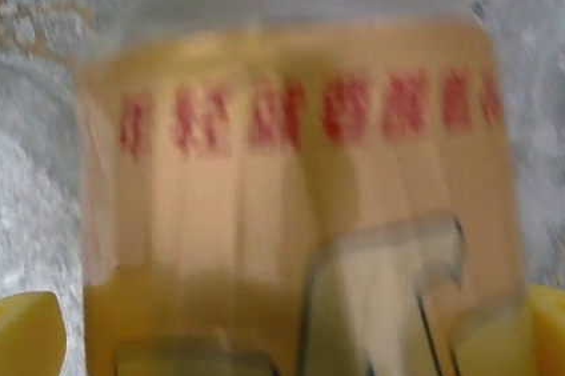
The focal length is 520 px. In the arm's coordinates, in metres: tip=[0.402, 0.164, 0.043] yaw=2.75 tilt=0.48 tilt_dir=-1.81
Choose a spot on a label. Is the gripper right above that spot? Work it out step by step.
Label: pixel (296, 128)
Spot straight below the gripper: (276, 312)
Error right in the picture ≈ 0.006 m
Error up in the picture ≈ 0.033 m
Picture right, in the arm's axes = (cos(yaw), sin(yaw)) = (cos(2.75), sin(2.75)) = (-0.924, 0.382)
Picture up, in the arm's axes = (-sin(yaw), cos(yaw)) = (-0.382, -0.924)
Move = error right × picture right + error up × picture up = 0.006 × (-0.924, 0.382) + 0.033 × (-0.382, -0.924) = (-0.018, -0.028) m
Goal = tip + move = (0.402, 0.164) + (-0.018, -0.028) = (0.384, 0.136) m
Distance to move = √((-0.018)² + (-0.028)²) = 0.033 m
Lined up (within 0.02 m)? 0.033 ≥ 0.02, so no
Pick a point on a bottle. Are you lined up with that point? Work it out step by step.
Bottle: pixel (296, 195)
Spot straight below the gripper: (276, 312)
Error right in the picture ≈ 0.006 m
Error up in the picture ≈ 0.025 m
Picture right, in the arm's axes = (cos(yaw), sin(yaw)) = (cos(2.75), sin(2.75)) = (-0.924, 0.382)
Picture up, in the arm's axes = (-sin(yaw), cos(yaw)) = (-0.382, -0.924)
Move = error right × picture right + error up × picture up = 0.006 × (-0.924, 0.382) + 0.025 × (-0.382, -0.924) = (-0.015, -0.021) m
Goal = tip + move = (0.402, 0.164) + (-0.015, -0.021) = (0.387, 0.143) m
Distance to move = √((-0.015)² + (-0.021)²) = 0.026 m
Lined up (within 0.02 m)? 0.026 ≥ 0.02, so no
